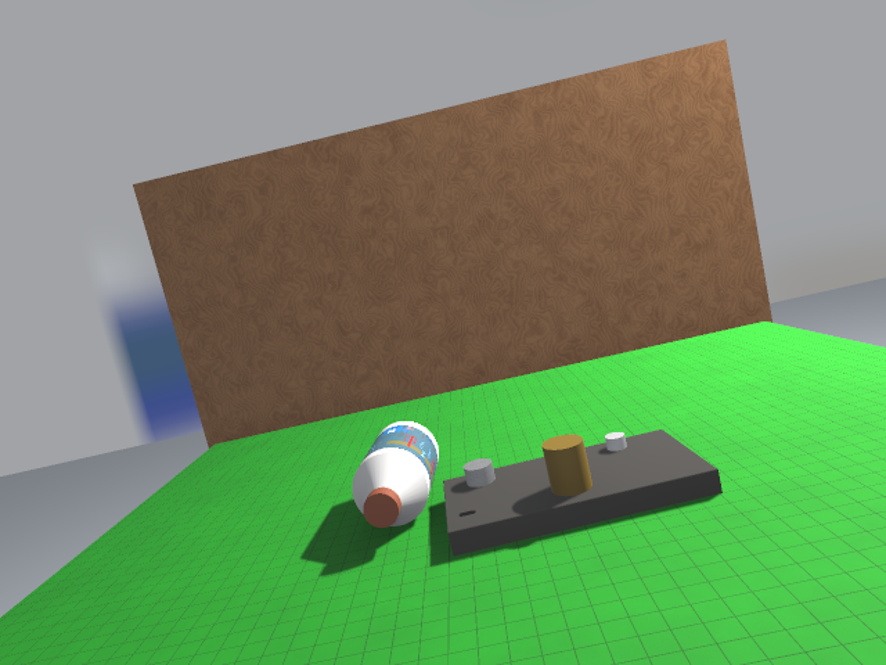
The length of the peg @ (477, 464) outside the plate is 1.6 cm.
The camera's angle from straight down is 83°.
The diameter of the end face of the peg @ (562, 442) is 3.4 cm.
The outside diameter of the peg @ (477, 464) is 2.7 cm.
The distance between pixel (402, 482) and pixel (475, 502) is 6.5 cm.
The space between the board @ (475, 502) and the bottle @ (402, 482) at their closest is 1.0 cm.
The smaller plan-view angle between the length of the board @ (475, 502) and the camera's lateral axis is 2°.
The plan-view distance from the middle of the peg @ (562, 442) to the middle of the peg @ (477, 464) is 9.2 cm.
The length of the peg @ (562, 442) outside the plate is 3.9 cm.
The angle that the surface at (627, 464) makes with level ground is 0°.
